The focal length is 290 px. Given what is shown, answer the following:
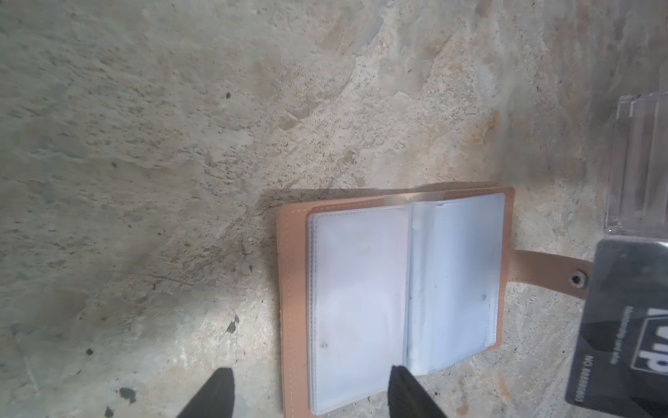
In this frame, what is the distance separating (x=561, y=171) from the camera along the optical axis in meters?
0.225

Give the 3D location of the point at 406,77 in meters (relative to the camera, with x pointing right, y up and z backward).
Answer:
(0.036, 0.061, -0.150)

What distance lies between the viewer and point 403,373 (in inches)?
3.50

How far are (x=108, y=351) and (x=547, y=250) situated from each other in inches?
10.88

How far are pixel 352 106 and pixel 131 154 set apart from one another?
0.093m

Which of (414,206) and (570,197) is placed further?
(570,197)

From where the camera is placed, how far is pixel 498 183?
193 millimetres

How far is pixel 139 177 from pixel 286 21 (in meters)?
0.081

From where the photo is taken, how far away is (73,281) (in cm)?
9.4

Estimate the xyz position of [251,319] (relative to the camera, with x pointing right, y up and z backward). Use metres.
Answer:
(-0.037, -0.046, -0.127)

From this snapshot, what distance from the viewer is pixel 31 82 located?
0.083m

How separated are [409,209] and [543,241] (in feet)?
0.449

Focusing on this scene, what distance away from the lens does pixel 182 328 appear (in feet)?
0.371

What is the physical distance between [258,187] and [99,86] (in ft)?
0.204

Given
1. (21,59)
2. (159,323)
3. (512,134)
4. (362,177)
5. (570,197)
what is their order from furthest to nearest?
(570,197), (512,134), (362,177), (159,323), (21,59)

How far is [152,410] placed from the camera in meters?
0.111

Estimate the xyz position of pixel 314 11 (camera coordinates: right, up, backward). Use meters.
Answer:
(-0.009, 0.078, -0.123)

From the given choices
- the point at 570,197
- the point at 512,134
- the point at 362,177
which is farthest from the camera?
the point at 570,197

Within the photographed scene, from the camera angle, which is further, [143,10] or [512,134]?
[512,134]

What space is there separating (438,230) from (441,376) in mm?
92

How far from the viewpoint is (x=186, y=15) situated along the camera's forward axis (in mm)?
101

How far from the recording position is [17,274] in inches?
3.41

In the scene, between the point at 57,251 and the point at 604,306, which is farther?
the point at 604,306
